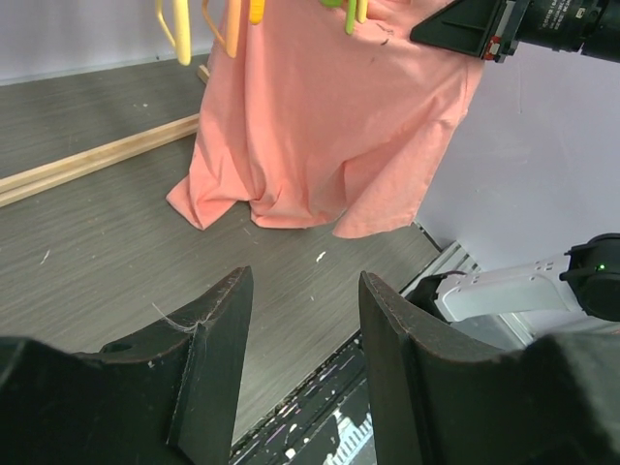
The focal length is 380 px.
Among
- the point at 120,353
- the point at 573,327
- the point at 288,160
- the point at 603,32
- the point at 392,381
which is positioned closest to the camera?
the point at 120,353

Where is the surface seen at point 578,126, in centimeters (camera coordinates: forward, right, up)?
(66.0, 47.4, 19.0)

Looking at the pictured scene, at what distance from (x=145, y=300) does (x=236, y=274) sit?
497 mm

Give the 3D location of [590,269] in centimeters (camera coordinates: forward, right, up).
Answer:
(42.9, 32.1, -4.1)

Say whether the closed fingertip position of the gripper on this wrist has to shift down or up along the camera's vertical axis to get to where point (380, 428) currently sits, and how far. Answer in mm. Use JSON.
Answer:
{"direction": "down", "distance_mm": 37}

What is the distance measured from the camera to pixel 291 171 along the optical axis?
0.64m

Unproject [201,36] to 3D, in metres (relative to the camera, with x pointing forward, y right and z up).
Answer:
(0.870, -0.249, 0.457)

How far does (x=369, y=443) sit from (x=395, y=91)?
0.53 m

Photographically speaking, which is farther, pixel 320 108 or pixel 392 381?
pixel 320 108

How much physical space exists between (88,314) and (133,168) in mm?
269

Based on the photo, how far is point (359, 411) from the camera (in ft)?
2.03

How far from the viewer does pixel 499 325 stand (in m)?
0.85

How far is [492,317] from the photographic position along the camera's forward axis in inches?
33.47

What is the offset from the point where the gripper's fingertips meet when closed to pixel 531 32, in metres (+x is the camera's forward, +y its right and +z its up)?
(0.188, 0.201, 0.198)

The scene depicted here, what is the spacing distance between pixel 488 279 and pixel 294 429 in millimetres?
364

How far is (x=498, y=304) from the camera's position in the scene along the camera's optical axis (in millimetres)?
536

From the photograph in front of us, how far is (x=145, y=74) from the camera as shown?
787 millimetres

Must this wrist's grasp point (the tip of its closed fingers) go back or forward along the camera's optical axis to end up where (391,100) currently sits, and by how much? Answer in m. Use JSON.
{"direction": "forward", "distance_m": 0.292}

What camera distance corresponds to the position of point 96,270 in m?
0.56

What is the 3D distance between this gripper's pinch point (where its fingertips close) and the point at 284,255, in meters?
0.56

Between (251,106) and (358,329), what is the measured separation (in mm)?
427

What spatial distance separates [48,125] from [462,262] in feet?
2.90

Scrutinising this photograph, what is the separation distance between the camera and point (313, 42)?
469 mm

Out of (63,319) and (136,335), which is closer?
(136,335)

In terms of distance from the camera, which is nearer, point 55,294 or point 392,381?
point 392,381

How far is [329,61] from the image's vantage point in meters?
0.47

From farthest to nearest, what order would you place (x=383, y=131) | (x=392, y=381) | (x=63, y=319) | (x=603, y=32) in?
(x=63, y=319) > (x=383, y=131) > (x=603, y=32) > (x=392, y=381)
